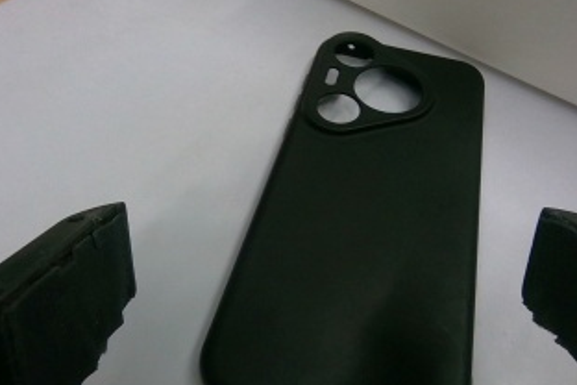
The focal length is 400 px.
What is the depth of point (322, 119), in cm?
15.8
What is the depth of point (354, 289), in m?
0.124
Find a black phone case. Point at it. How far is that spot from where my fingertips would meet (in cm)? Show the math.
Where the fingertips would meet: at (327, 229), depth: about 11.2 cm
Black phone case: at (337, 347), depth: about 11.5 cm
Ahead = object depth - fingertip depth = 11.5 - 11.2 = 0.3 cm
Right of the fingertips: about 0.3 cm
Down from the fingertips: about 3.4 cm
Distance = sqrt(ahead^2 + right^2 + down^2) = sqrt(0.3^2 + 0.3^2 + 3.4^2) = 3.4 cm
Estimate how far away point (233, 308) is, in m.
0.120
